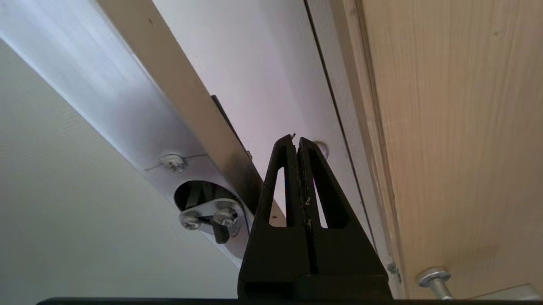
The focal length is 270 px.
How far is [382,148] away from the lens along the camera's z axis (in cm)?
27.0

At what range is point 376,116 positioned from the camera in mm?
246
